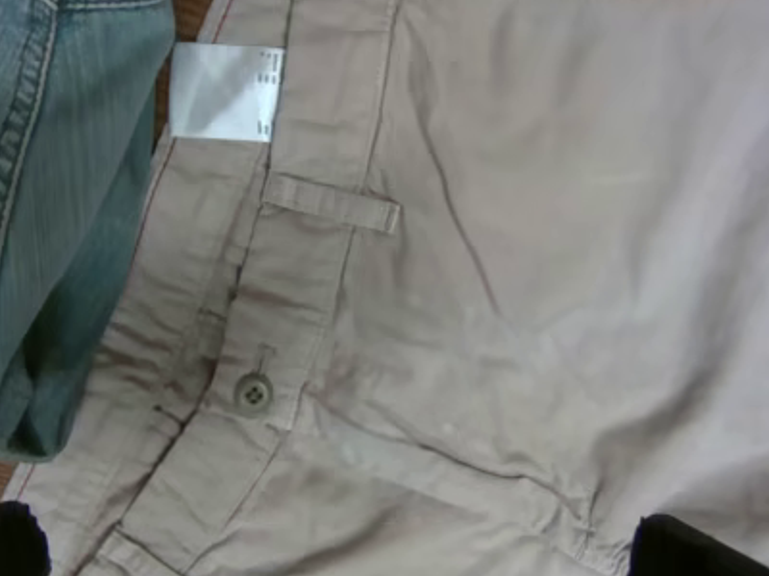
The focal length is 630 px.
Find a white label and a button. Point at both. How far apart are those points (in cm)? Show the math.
White label: at (225, 75), depth ~ 25.0 cm
Button: at (254, 390), depth ~ 27.8 cm
Offset across the image ~ 13.0 cm
Depth offset = 27.8 - 25.0 = 2.8 cm
Total distance = sqrt(offset across the image**2 + depth offset**2) = sqrt(13.0**2 + 2.8**2) = 13.3 cm
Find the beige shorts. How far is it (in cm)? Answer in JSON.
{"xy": [562, 275], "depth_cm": 27.9}
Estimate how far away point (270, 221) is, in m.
0.26
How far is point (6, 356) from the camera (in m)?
0.21
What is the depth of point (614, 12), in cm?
25.7
